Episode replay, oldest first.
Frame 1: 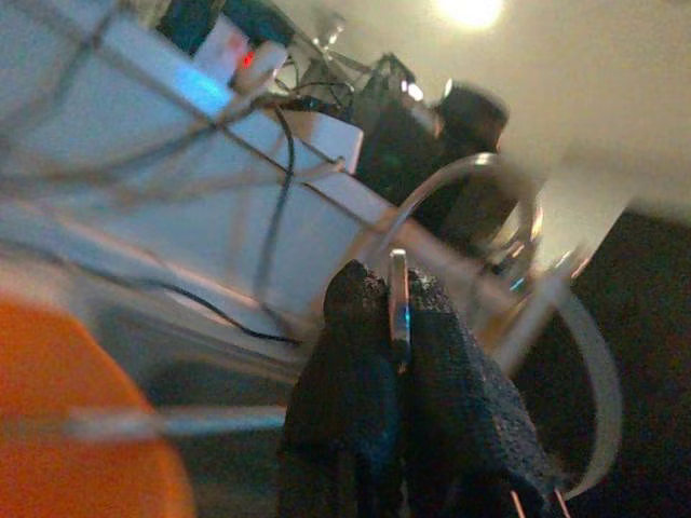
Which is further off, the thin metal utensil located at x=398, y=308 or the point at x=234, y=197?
the point at x=234, y=197
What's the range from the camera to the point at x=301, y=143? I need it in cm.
48.1cm
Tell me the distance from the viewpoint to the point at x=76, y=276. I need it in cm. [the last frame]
43.4cm
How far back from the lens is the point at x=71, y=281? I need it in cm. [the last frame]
42.6cm
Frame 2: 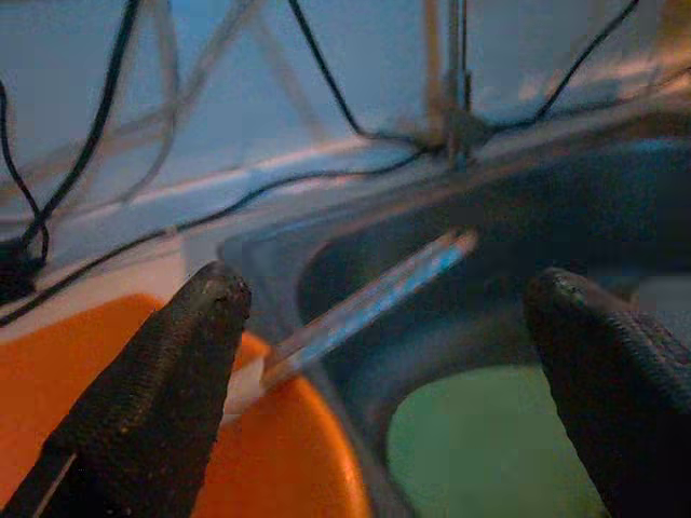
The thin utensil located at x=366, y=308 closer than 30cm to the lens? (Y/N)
Y
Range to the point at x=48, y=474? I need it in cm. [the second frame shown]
5.1cm
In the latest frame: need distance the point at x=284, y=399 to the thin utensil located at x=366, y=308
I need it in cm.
3.9cm
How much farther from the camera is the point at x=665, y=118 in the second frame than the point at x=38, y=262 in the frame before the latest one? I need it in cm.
7.9cm
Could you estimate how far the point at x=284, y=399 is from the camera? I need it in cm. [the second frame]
13.4cm
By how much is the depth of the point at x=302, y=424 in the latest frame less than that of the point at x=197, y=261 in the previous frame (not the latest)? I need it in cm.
37.9cm
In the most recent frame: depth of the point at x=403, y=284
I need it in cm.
12.8cm
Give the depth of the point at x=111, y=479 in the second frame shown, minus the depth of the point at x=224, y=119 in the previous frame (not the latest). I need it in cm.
-39.1cm
